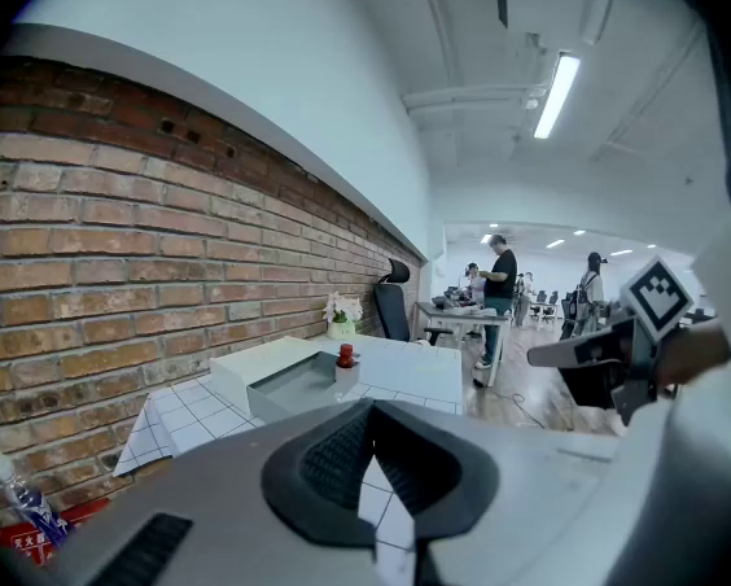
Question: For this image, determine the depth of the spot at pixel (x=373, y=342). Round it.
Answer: 82 centimetres

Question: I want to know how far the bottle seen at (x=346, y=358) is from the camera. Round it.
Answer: 44 centimetres

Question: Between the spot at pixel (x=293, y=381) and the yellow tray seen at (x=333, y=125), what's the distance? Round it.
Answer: There isn't a yellow tray in this view.

